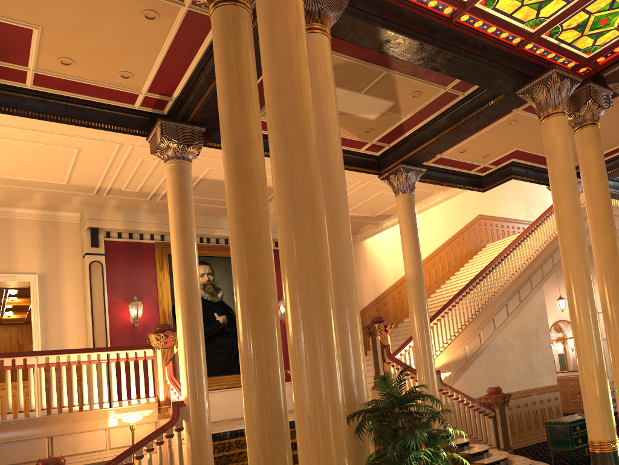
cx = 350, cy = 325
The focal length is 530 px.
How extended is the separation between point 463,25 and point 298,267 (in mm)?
4664

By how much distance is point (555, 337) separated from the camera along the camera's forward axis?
1935 cm

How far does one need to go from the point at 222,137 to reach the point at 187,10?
230cm

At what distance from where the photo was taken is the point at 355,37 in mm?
5947

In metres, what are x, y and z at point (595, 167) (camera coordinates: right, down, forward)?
(3.52, -2.30, 7.62)

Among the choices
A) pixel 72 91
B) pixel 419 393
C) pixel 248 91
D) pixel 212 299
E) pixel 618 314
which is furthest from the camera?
pixel 212 299

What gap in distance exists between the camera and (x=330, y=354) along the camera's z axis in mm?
3486

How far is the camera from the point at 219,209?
39.4ft

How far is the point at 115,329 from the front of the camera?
11.1 meters

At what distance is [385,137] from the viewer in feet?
30.1

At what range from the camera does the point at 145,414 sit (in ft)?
23.1

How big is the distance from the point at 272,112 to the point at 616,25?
5543 mm

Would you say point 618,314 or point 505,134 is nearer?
point 618,314

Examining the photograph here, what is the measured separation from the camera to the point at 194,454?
271 inches

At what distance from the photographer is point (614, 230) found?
754cm

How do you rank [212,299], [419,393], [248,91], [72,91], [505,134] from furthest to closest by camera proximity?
1. [212,299]
2. [505,134]
3. [72,91]
4. [248,91]
5. [419,393]

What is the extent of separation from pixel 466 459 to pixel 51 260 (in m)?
9.18

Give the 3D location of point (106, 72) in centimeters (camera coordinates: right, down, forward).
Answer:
(-307, -314, 650)

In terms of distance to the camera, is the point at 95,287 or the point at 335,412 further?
the point at 95,287

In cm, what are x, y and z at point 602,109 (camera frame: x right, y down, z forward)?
(365, -317, 769)

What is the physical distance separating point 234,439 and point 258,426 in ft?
14.5

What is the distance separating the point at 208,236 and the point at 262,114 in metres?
5.16

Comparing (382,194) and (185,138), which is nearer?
(185,138)
